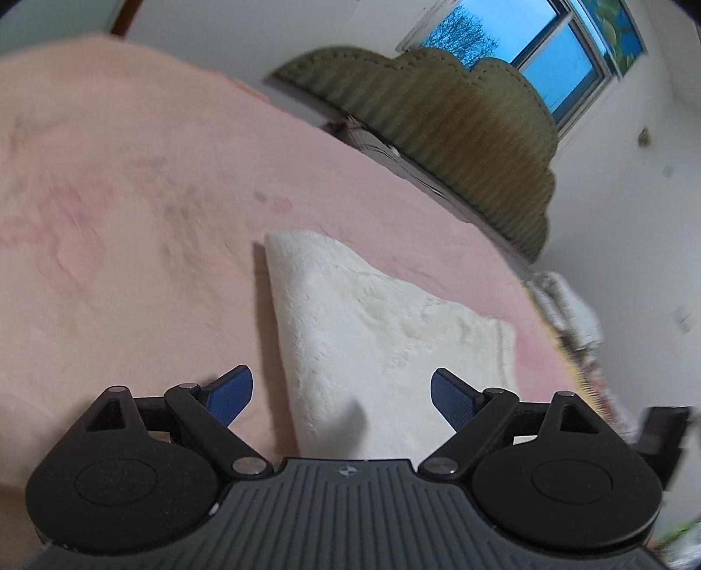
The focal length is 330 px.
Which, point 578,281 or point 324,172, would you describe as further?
point 578,281

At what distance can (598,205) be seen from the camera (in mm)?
1919

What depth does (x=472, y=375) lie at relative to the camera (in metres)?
0.29

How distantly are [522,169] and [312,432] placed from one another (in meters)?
2.05

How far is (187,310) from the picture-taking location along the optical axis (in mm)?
178

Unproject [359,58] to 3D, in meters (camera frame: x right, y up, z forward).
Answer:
(0.052, 1.049, 1.165)

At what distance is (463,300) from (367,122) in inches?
47.60

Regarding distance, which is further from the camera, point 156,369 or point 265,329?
point 265,329

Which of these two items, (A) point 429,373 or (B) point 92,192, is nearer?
(B) point 92,192

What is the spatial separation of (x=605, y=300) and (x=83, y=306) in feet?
8.29

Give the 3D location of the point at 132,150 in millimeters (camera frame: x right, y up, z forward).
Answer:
(-187, 126, 216)

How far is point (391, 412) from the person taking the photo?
0.659 feet

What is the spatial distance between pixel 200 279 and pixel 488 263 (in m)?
0.75

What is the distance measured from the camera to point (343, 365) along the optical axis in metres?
0.20

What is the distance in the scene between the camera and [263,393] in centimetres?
17.4

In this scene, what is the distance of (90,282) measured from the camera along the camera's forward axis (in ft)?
0.40

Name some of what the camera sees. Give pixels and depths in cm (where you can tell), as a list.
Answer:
- padded olive headboard (460, 132): 146.3 cm
- window (547, 48)
- white pants (373, 347): 22.8 cm
- pink bedspread (132, 219): 17.7 cm

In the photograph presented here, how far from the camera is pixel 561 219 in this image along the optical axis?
2.03 metres
